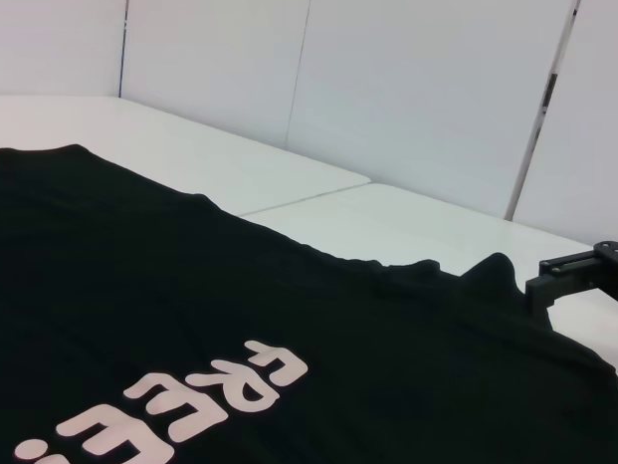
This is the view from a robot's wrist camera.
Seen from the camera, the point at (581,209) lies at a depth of 0.77 m.
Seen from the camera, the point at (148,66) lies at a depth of 1.07 m.
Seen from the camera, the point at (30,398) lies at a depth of 0.29 m.
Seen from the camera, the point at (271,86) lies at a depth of 0.95 m.
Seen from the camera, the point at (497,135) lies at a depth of 0.80 m.
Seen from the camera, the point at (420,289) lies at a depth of 0.49 m.
